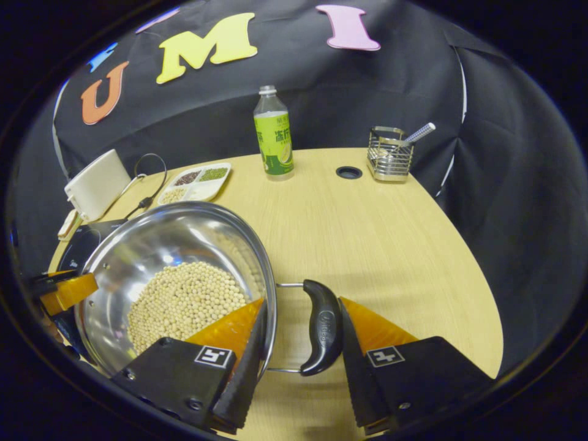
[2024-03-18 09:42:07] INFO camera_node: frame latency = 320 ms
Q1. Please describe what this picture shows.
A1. A gripper's jaws are positioned around the black handle of a metal pan containing pale round beans, on a light wooden table with a bottle, a divided tray and a small wire basket, in front of a black cloth backdrop with colourful letters.

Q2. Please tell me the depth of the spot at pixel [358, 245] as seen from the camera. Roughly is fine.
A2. That's 0.25 m.

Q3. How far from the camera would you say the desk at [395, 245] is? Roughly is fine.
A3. Estimated at 0.24 m.

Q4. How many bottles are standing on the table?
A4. One bottle.

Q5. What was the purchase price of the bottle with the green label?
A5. The price of the bottle cannot be determined from the photo.

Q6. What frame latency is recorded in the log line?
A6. The recorded frame latency is 320 ms.

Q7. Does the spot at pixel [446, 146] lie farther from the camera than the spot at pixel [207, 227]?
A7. yes

